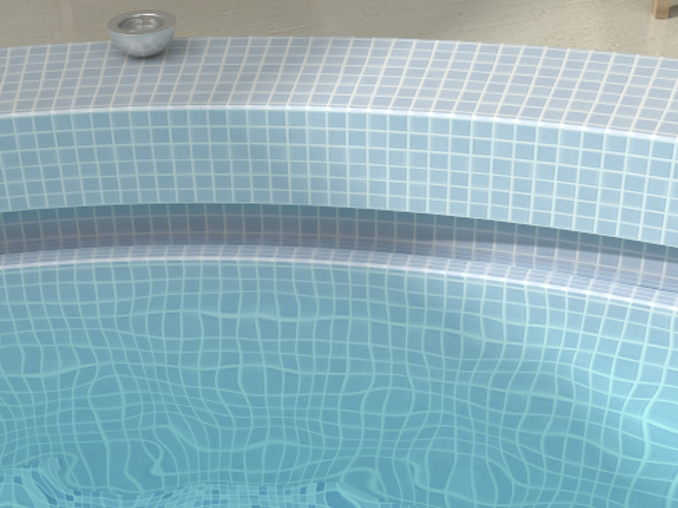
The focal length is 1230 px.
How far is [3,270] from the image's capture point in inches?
95.8

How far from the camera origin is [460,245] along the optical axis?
2463 mm

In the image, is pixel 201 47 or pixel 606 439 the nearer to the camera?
pixel 606 439

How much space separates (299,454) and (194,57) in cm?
92

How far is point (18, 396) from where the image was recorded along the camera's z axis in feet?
6.81

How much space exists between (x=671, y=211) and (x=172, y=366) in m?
0.91

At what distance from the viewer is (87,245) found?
98.8 inches

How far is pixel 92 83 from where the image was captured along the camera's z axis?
93.6 inches

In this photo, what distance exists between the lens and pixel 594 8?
2.87m

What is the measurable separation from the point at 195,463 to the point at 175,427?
10 cm

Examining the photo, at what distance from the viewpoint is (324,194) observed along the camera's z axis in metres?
2.35

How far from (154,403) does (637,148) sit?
93cm

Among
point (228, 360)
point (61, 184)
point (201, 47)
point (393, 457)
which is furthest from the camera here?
point (201, 47)

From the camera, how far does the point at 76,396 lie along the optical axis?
2.07 m

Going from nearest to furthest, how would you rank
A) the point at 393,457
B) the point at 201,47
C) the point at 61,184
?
the point at 393,457 → the point at 61,184 → the point at 201,47

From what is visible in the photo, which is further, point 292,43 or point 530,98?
point 292,43

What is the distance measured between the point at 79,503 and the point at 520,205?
0.96 meters

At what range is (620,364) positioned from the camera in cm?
214

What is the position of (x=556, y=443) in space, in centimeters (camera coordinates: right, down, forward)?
(34, 30, 196)

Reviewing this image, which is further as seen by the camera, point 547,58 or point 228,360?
point 547,58

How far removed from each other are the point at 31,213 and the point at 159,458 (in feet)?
2.53

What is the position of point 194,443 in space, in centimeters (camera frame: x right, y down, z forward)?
(-23, 31, 197)

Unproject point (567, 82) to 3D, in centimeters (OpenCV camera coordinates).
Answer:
(42, -32, 232)
